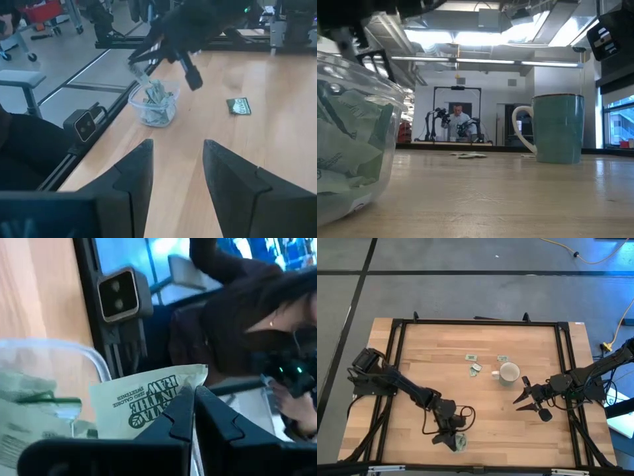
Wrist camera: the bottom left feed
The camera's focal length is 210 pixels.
camera to the point at x=188, y=404 distance pls
1. 209 mm
2. 51 mm
3. 82 mm
4. 131 mm
-> 3.
How far is the point at x=242, y=439 away from the point at x=70, y=306?
1. 483 mm
2. 122 mm
3. 305 mm
4. 193 mm
-> 4.
What is the distance between the camera and the point at x=242, y=439?
1. 107 mm
2. 57 mm
-> 2.
